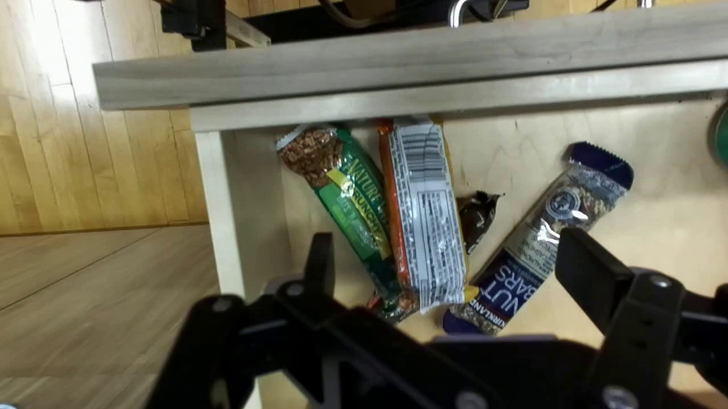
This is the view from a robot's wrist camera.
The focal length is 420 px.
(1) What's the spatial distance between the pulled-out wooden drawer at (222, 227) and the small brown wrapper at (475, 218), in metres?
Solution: Approximately 0.157 metres.
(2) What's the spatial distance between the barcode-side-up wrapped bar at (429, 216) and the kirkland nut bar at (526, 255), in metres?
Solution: Approximately 0.089 metres.
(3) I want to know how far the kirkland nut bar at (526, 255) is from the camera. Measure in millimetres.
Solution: That's 282 millimetres.
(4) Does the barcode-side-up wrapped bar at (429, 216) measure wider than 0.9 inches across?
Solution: Yes
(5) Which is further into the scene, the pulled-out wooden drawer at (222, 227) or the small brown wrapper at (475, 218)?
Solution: The small brown wrapper sits farther back.
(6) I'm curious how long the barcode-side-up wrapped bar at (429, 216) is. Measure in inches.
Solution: around 4.2 inches
